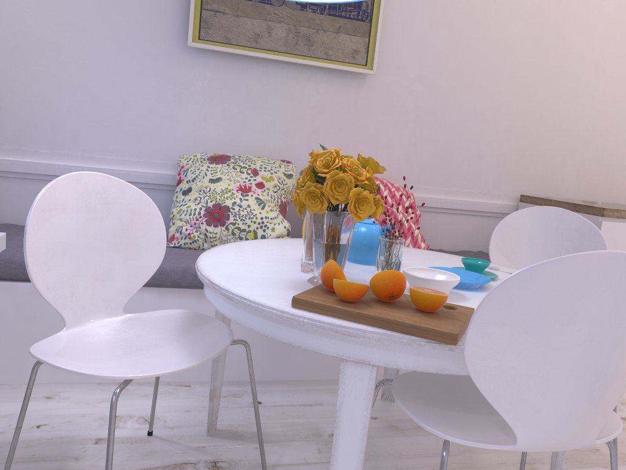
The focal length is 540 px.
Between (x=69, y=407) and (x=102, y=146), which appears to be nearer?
(x=69, y=407)

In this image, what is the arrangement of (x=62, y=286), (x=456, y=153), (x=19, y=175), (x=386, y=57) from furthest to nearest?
(x=456, y=153) → (x=386, y=57) → (x=19, y=175) → (x=62, y=286)

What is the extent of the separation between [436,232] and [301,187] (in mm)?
2028

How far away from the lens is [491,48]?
3.08 metres

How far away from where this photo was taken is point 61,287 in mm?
1370

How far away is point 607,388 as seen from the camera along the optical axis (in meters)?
1.02

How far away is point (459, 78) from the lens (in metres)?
3.06

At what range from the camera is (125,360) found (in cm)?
125

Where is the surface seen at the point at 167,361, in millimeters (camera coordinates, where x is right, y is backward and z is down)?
(-341, -1274, 297)

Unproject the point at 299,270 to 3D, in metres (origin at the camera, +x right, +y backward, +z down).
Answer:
(-0.04, -1.51, 0.10)

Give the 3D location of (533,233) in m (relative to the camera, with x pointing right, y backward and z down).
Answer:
(0.91, -2.23, -0.01)

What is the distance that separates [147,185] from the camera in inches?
107

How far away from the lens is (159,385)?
83.2 inches

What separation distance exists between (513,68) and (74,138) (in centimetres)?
242

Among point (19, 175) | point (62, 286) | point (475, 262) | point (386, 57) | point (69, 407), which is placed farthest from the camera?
point (386, 57)

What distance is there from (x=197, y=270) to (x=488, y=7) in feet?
8.13

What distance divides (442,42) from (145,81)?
1603mm

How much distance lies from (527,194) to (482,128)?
513mm

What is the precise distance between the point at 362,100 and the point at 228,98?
28.4 inches

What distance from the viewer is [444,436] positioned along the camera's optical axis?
3.43ft

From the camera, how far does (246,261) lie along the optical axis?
61.0 inches

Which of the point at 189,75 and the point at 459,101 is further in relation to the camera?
the point at 459,101

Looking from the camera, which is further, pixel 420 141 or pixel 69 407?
pixel 420 141
